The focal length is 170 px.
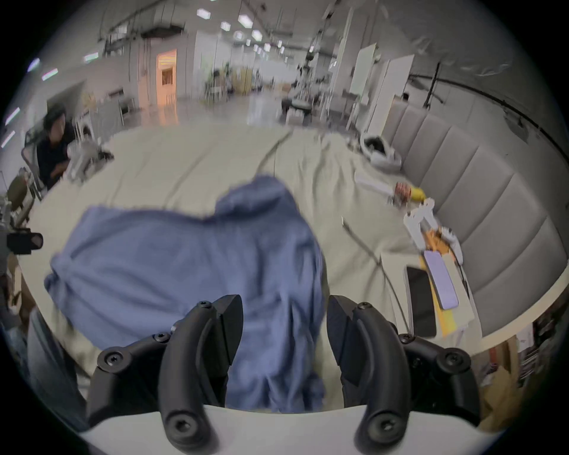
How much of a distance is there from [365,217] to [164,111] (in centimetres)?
607.3

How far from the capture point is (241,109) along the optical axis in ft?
11.225

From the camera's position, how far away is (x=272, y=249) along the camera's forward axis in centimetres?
29.8

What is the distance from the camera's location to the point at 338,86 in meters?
3.660

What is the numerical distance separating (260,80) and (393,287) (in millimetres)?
6927

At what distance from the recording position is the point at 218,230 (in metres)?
0.308

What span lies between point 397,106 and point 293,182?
81.7 cm

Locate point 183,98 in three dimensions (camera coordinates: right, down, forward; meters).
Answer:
(-3.781, -4.859, 4.342)

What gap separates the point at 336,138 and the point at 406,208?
22.51 inches

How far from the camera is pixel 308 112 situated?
3.132 m

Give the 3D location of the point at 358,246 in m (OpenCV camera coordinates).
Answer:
(0.157, 0.039, 0.336)

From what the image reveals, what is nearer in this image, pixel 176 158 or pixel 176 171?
pixel 176 171

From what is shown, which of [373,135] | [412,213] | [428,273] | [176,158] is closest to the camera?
[428,273]

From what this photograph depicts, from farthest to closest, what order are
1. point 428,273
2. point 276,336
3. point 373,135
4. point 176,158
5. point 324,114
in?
point 324,114 → point 373,135 → point 176,158 → point 428,273 → point 276,336

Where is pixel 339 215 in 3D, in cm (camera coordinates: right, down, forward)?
(13.3, -3.1, 39.2)

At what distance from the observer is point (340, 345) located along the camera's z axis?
0.080 meters

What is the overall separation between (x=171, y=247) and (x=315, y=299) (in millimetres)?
267

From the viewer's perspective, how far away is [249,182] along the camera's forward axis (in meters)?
0.412

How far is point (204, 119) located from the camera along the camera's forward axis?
108.53 inches

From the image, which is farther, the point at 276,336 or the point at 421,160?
the point at 421,160

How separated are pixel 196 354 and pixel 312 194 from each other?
0.420 metres

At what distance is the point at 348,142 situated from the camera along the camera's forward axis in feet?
2.677

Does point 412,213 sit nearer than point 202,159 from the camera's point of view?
Yes
